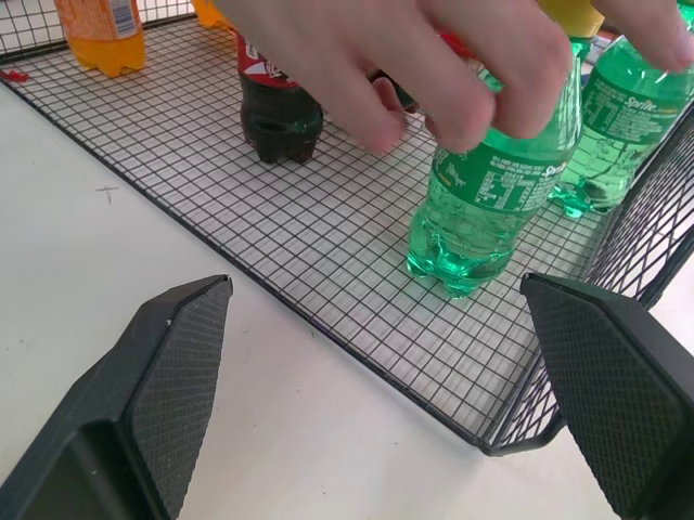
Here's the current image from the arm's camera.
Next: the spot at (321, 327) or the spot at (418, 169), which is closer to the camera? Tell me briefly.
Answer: The spot at (321, 327) is closer.
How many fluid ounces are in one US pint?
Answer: 16 fluid ounces
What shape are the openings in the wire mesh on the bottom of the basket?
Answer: The openings are small squares.
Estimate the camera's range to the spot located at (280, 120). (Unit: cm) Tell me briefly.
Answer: Its depth is about 29.4 cm.
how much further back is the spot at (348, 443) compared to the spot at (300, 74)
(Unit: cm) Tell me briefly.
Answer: The gap is 6.5 cm.
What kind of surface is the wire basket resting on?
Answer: A plain white surface
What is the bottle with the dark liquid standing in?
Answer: It is standing in a black wire mesh basket.
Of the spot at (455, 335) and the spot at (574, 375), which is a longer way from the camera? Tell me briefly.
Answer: That's the spot at (455, 335).
